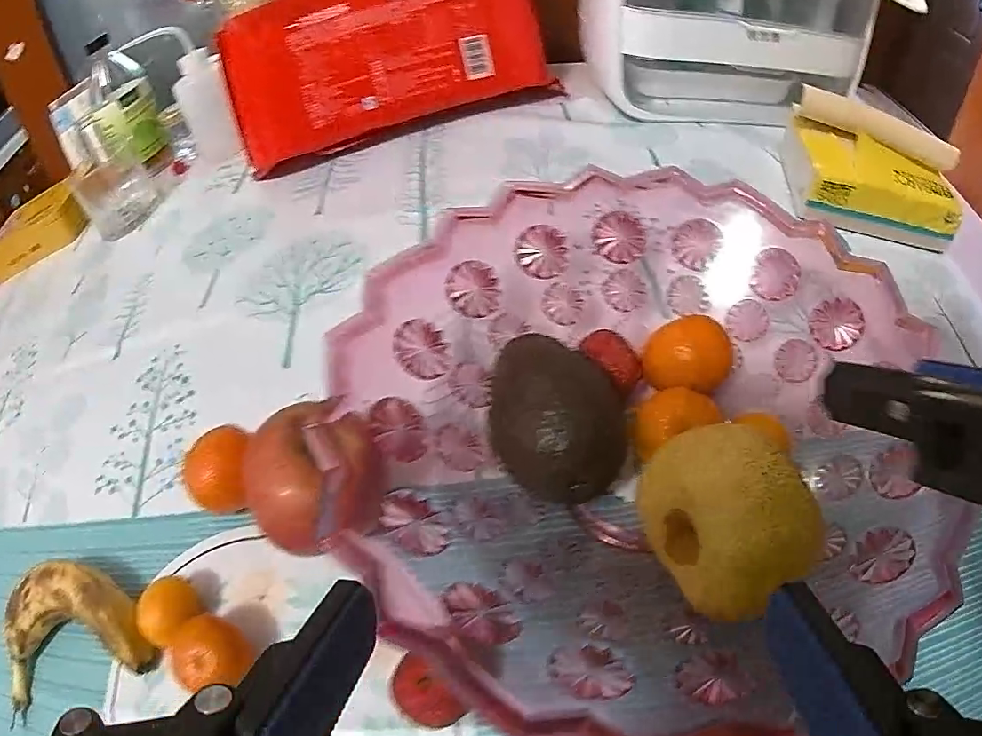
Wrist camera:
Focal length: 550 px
Question: To crop this photo so the dark avocado @ 559,418 is cut out but the yellow-brown pear @ 732,520 stays in, which side should be trimmed: right or left?
Answer: Left

Question: If detections are sorted by top-left-origin y in ascending order, which comes first, the dark avocado @ 559,418 or the small red fruit @ 426,689?
Answer: The dark avocado

Question: Supposing the image were spun a quarter turn twice, would the apple @ 292,476 lie to the right or left of the yellow-brown pear @ 732,520?
Answer: Right

Question: For a grab at the centre of this view, which way would the grab be too far relative to the apple @ 292,476, left or right?
Answer: Right

